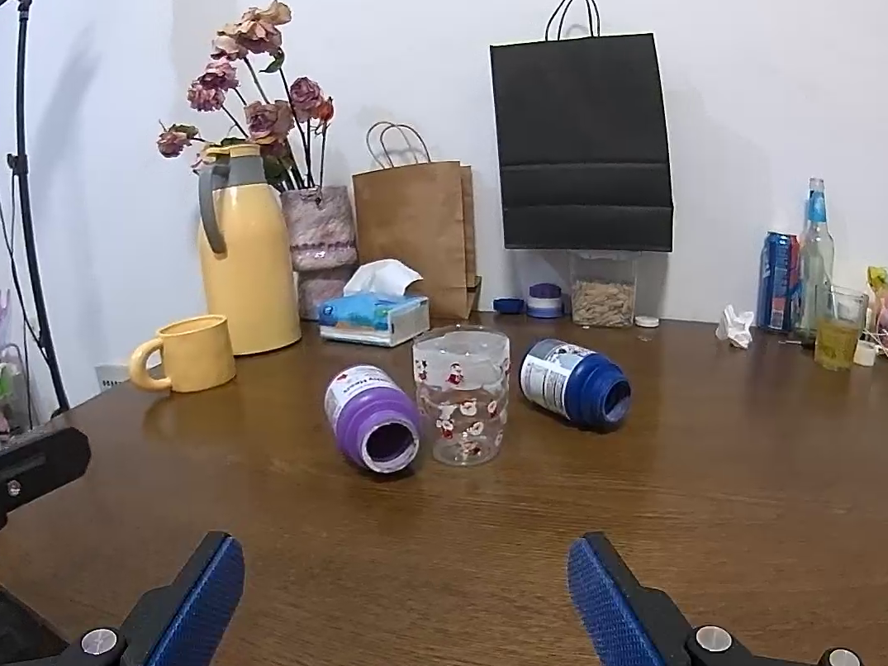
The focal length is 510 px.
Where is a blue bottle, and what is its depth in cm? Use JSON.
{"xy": [572, 381], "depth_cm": 40.3}
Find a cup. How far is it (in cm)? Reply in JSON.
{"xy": [462, 366], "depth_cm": 34.3}
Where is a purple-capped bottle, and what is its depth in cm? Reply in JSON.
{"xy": [374, 418], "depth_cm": 35.1}
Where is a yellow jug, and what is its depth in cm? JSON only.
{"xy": [241, 232], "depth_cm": 65.7}
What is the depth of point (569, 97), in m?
0.602
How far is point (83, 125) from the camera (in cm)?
106.5
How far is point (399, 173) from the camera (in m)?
0.805
